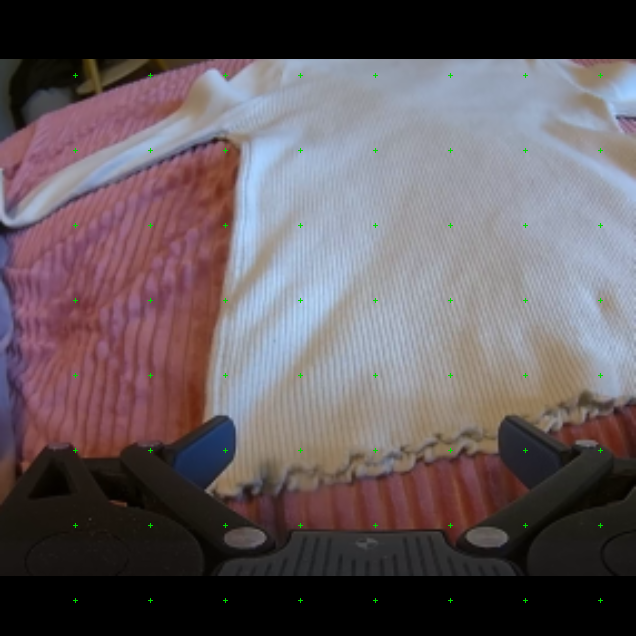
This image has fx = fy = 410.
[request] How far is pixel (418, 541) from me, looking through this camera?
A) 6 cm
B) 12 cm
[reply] A
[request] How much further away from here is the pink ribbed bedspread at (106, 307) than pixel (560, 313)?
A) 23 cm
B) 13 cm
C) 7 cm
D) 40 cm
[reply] C
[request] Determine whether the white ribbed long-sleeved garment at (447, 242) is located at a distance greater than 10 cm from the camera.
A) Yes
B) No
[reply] A
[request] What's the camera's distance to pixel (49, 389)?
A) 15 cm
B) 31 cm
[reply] B
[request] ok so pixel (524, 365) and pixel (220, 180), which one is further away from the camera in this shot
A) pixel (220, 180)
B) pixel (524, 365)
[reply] A
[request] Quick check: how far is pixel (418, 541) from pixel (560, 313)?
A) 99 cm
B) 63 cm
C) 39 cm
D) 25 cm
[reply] D
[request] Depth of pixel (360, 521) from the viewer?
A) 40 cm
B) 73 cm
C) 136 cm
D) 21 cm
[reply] D
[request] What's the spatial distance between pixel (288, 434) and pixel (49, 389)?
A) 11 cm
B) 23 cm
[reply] B
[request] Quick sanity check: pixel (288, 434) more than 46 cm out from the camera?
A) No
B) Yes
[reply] A
